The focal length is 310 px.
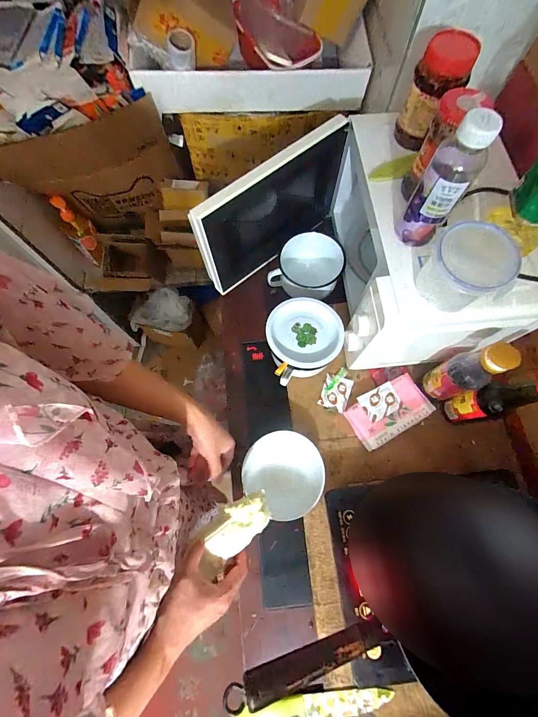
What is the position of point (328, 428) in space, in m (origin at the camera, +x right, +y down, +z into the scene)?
(0.124, 0.147, 0.639)

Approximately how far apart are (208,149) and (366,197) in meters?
0.439

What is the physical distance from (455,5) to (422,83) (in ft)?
0.348

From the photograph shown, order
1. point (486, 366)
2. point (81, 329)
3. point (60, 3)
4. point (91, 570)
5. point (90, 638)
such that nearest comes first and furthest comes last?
point (91, 570) < point (90, 638) < point (81, 329) < point (486, 366) < point (60, 3)

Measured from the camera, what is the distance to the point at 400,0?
0.579 metres

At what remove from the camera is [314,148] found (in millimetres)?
557

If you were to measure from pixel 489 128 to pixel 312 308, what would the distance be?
0.366m

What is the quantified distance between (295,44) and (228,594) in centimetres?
102.6

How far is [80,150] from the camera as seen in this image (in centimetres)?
70.1

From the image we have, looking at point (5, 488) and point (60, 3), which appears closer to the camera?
point (5, 488)

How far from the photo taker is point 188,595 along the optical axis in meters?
0.378

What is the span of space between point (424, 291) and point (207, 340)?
1.132m

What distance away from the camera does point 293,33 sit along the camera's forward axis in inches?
25.12

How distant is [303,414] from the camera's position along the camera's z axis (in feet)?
2.130

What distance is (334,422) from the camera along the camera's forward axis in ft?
2.110

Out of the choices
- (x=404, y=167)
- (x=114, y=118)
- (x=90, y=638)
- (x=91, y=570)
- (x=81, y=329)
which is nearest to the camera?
(x=91, y=570)

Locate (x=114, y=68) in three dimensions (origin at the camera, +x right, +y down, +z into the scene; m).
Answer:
(-0.337, -0.632, 0.665)

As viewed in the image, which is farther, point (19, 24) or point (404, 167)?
point (19, 24)

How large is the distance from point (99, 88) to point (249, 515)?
90.1cm

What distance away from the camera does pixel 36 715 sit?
0.158m

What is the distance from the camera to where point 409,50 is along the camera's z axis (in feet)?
1.626

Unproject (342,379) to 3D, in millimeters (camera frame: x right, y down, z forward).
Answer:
(160, 46, 663)

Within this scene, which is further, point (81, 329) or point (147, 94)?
point (147, 94)
